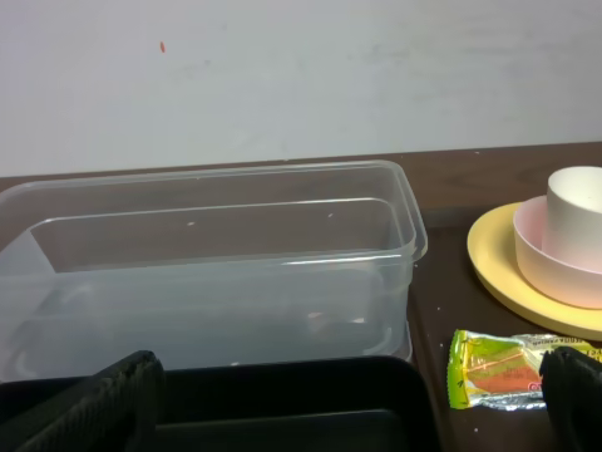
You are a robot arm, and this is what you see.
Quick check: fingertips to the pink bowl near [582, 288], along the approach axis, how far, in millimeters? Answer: 181 millimeters
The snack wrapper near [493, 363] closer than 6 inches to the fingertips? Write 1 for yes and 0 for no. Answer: 0
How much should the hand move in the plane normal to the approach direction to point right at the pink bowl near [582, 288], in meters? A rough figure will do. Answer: right: 0.17 meters / down: 0.10 meters
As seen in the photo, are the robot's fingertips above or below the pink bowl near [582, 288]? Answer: below
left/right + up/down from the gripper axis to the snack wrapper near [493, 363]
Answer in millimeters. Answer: right: 97 millimeters / down: 130 millimeters
